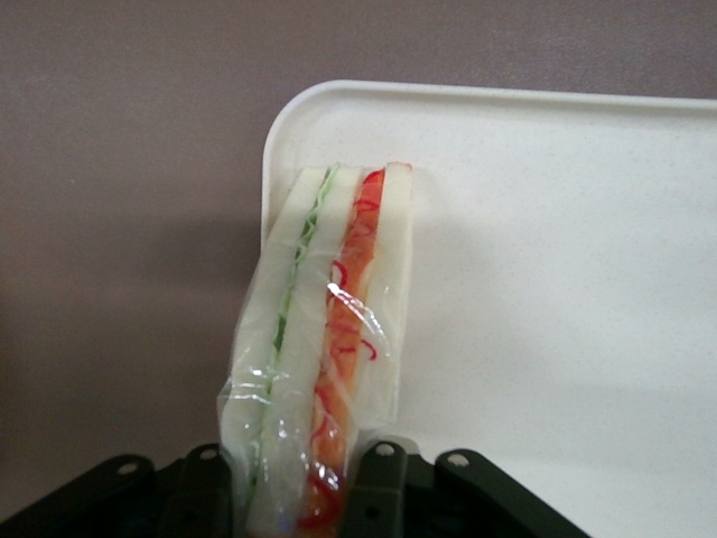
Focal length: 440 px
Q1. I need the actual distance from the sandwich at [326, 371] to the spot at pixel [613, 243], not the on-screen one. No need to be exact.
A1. 14 centimetres

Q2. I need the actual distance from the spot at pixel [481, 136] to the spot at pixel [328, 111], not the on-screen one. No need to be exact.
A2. 7 centimetres

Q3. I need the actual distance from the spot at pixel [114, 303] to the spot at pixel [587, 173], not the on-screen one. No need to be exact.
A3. 24 centimetres

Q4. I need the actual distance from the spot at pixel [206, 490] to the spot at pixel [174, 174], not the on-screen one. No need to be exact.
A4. 16 centimetres

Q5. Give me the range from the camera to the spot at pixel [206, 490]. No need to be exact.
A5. 9 centimetres

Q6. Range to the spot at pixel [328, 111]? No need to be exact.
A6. 19 centimetres

